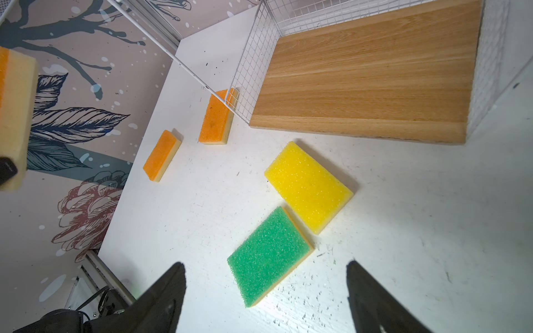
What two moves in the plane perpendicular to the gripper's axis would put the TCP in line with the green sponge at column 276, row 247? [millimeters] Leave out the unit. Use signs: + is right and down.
[17, 121]
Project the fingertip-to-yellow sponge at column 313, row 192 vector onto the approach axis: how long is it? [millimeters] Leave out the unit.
144
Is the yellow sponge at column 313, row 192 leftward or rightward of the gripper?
right
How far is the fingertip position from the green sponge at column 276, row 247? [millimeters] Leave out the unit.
168
